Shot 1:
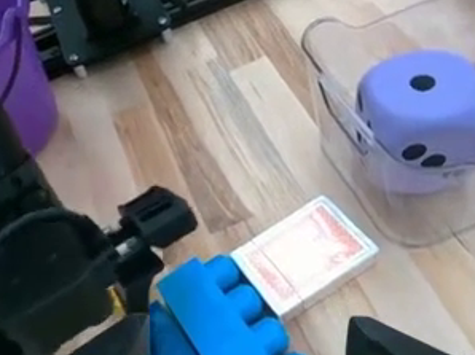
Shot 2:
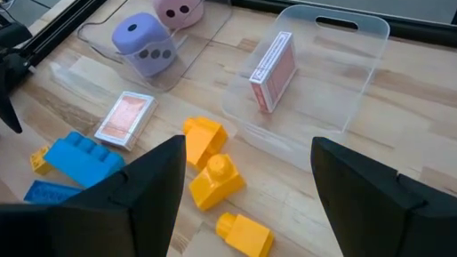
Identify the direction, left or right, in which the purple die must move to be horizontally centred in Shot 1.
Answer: Left.
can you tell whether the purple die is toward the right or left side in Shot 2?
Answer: Left.
